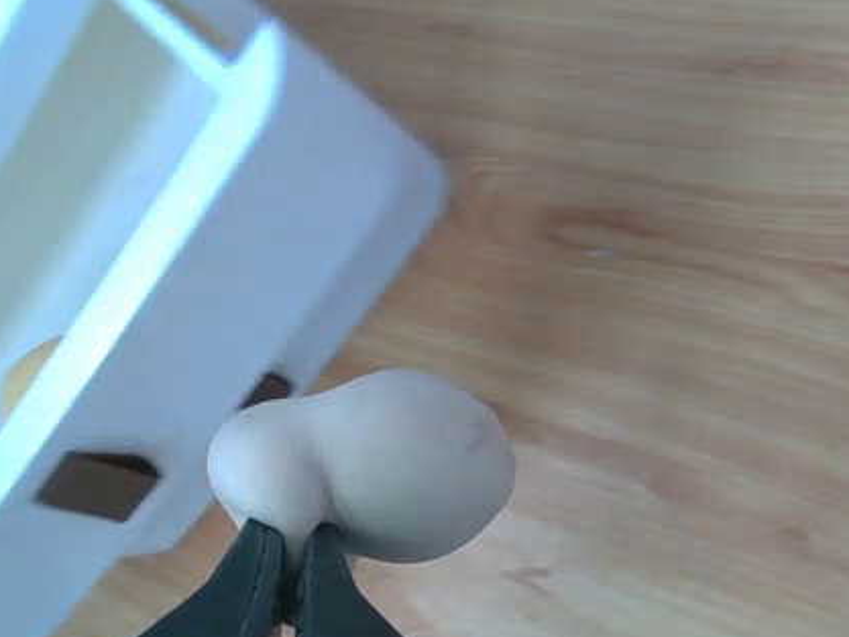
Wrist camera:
If the beige sponge and the brown knob were towed in a line straight toward the camera, would the beige sponge be in front?
A: no
B: yes
B

To approach the brown knob, should a gripper at the image's centre head right or left in the picture?
A: right
B: left
B

Would the beige sponge take up less of the picture if it were relocated to the brown knob's position?
A: yes
B: no
A

If the photo is flipped horizontally, on which side of the brown knob would the beige sponge appear: right or left?
A: left
B: right
A

